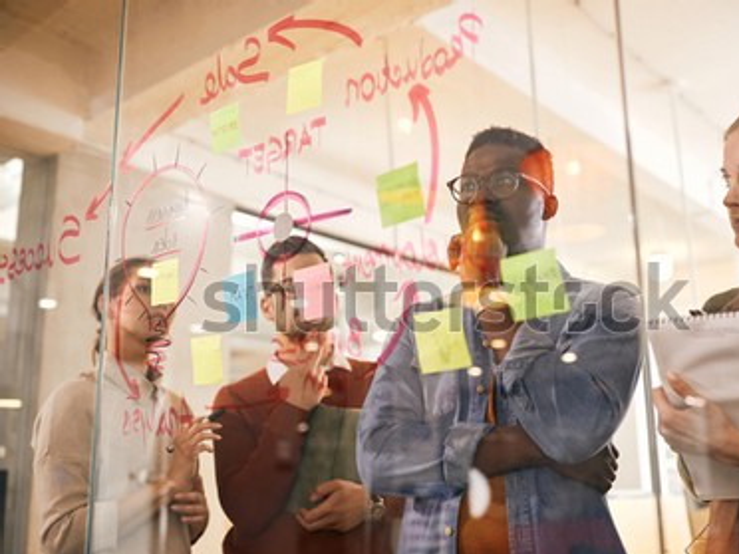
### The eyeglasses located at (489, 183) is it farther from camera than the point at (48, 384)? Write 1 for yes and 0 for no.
0

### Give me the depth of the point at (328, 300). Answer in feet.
approximately 7.3 ft

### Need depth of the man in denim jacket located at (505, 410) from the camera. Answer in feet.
approximately 6.6 ft

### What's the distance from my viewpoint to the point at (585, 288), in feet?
approximately 6.6 ft

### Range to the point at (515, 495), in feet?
approximately 6.5 ft

